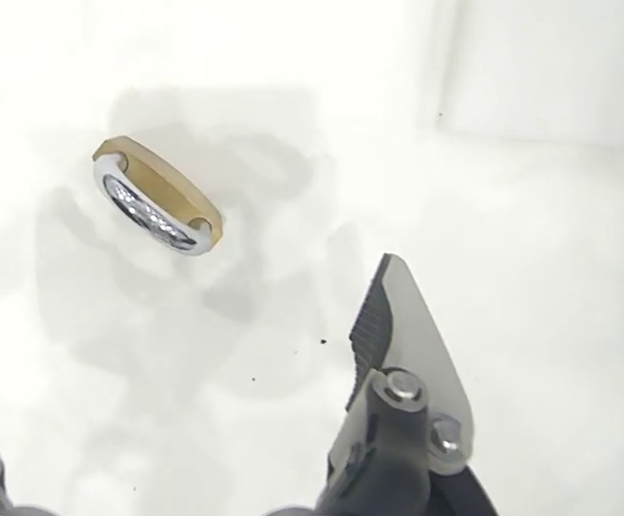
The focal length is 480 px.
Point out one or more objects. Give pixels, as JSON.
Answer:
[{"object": "lock", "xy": [155, 207]}]

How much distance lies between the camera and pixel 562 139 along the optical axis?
0.602ft

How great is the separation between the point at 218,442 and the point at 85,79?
6.01 inches

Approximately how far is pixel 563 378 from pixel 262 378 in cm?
11.5

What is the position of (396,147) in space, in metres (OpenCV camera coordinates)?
(0.028, -0.038, 0.174)

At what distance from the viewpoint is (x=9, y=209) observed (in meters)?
0.15

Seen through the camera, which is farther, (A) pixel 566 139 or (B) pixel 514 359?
(B) pixel 514 359

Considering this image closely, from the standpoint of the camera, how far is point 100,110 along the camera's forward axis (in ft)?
0.50

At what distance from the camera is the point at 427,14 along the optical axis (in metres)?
0.16

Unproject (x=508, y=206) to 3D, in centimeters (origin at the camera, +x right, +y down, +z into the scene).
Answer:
(6.6, -1.8, 18.7)

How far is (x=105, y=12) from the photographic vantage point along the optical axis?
0.470ft

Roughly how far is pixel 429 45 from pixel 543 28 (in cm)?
3.7

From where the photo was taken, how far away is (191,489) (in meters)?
0.20

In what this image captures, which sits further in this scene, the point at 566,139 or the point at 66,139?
the point at 566,139

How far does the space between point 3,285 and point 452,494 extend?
0.528 feet

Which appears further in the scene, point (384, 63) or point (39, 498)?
point (39, 498)

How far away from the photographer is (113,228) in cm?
16.4

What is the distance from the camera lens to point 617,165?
0.19 metres
